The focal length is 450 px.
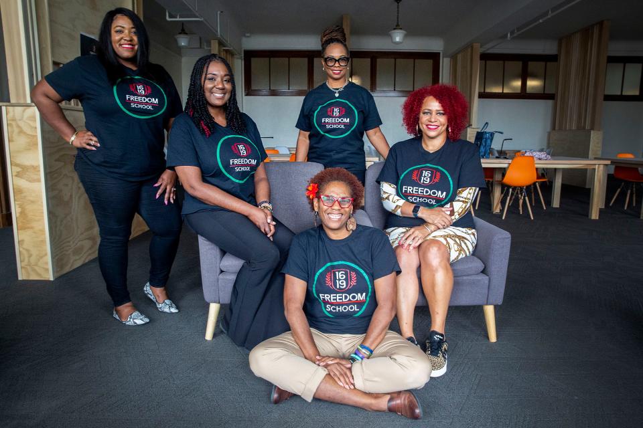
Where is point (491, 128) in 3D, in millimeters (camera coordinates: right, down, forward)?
(4246, -2144, 11258)

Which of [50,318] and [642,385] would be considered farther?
[50,318]

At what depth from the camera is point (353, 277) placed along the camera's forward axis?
78.0 inches

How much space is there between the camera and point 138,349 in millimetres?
2371

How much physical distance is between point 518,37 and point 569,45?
1.16m

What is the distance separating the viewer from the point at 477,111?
1015 centimetres

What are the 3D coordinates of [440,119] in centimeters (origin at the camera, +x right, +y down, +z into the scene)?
(65, -52, 247)

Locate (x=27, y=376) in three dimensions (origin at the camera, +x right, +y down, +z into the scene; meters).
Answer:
(-1.35, 0.75, 2.08)

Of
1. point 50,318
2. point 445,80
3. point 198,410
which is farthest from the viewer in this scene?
point 445,80

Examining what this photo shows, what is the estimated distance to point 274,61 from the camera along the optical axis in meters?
10.6

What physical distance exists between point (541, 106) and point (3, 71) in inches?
428

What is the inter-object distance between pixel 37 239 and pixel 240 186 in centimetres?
205

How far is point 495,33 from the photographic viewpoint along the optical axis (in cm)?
820

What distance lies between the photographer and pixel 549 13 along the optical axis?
23.0 ft

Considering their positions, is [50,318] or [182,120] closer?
[182,120]

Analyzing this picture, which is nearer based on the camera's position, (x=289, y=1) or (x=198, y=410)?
(x=198, y=410)

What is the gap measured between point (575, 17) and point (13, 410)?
33.5 feet

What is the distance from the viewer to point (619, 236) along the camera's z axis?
5055mm

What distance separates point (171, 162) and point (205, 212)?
297 mm

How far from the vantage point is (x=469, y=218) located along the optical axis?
8.36 ft

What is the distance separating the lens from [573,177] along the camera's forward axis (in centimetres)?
1005

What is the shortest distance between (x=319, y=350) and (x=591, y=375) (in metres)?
1.31

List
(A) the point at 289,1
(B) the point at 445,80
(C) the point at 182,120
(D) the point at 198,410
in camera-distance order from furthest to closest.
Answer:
(B) the point at 445,80
(A) the point at 289,1
(C) the point at 182,120
(D) the point at 198,410
